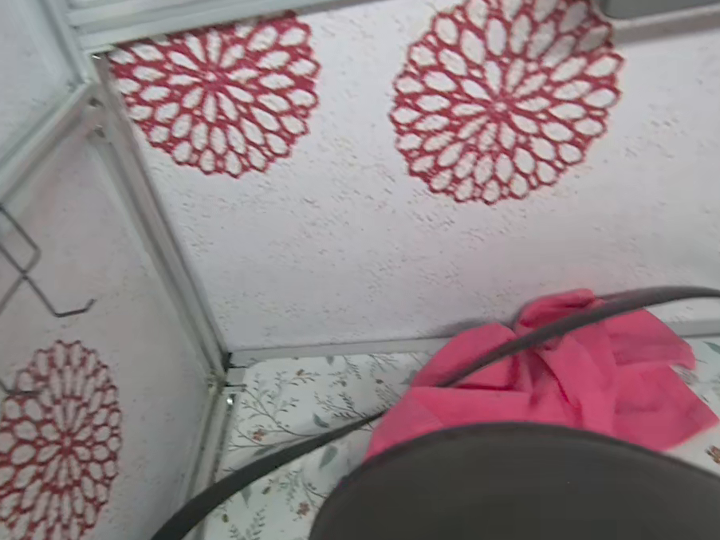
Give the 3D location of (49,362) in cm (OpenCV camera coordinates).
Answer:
(-26.5, 7.4, 43.8)

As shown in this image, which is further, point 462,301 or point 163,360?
point 462,301

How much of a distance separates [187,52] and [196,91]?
0.123 ft

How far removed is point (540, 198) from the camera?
1.923ft

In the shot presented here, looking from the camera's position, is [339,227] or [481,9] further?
[339,227]

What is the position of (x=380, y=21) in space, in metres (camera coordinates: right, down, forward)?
(0.016, -0.207, 0.483)

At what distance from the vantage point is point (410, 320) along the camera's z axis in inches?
28.17

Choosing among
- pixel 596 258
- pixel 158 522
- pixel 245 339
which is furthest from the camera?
pixel 245 339

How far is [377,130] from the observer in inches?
21.66

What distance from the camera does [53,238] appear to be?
0.449m

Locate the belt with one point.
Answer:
[548, 508]

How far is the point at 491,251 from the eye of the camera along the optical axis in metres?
0.636

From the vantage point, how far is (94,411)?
1.600 ft

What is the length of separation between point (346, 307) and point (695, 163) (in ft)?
1.345

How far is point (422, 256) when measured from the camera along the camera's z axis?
0.648m

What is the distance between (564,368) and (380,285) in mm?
237

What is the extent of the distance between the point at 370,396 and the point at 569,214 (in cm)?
29.3

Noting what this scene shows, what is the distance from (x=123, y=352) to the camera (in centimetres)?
53.9
